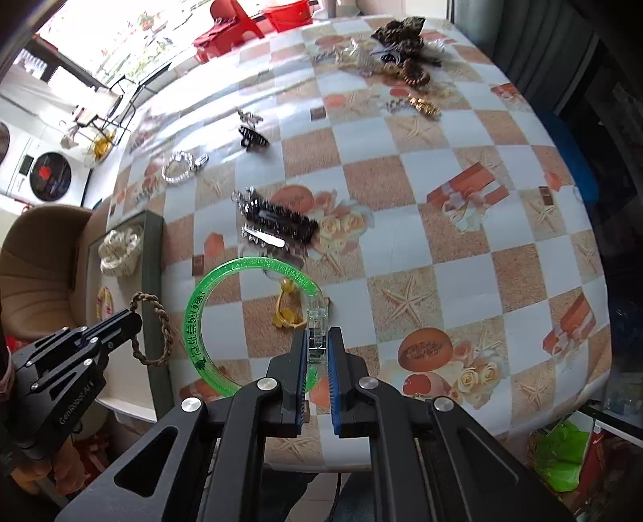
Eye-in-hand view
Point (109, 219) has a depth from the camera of 36.2 centimetres.
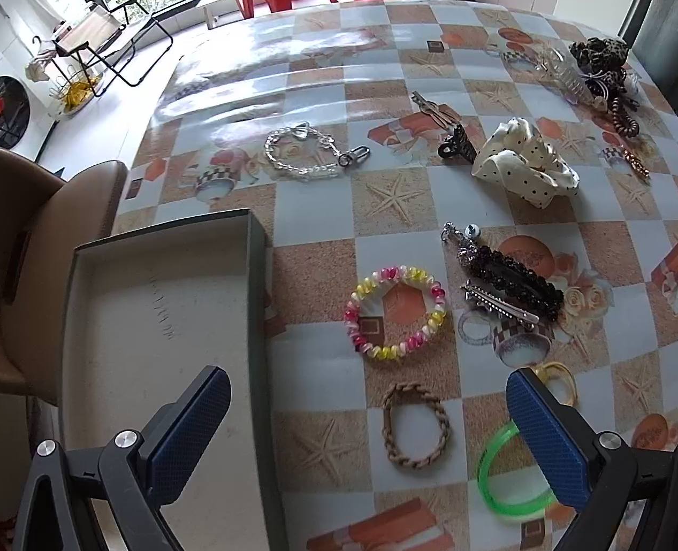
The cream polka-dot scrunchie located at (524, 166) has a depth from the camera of 20.7 centimetres.
